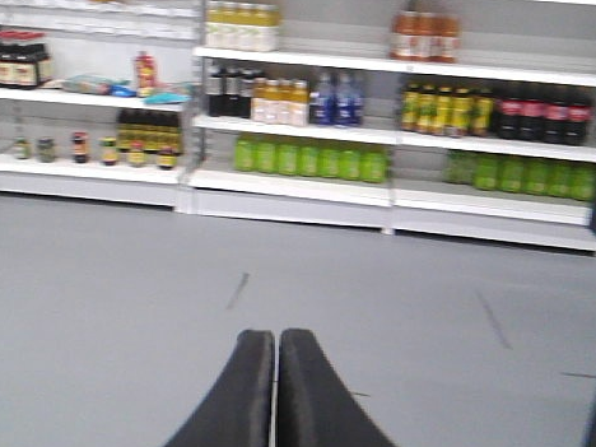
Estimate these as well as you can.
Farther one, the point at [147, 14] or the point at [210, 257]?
the point at [147, 14]
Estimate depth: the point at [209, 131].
10.2 feet
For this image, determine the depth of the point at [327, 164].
9.6 feet
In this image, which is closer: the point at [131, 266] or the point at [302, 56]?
the point at [131, 266]
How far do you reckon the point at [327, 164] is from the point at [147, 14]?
3.6 feet
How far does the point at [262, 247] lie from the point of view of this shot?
8.4 feet
